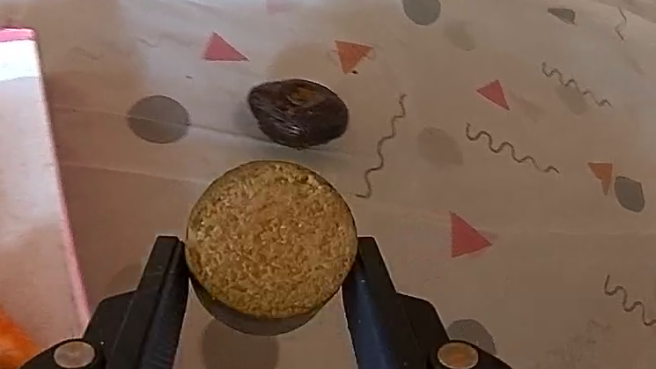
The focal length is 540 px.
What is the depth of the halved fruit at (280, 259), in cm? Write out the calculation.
Real span ≈ 3.2 cm
Edge pixels: (209, 184), (324, 305)
Span in pixels = √((324 − 209)² + (305 − 184)²) = 167 px
Distance = focal length × real span / span in pixels = 540 × 3.2 / 167 = 10.3 cm
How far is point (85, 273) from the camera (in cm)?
20.4
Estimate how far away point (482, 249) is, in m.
0.255
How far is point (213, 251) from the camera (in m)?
0.098
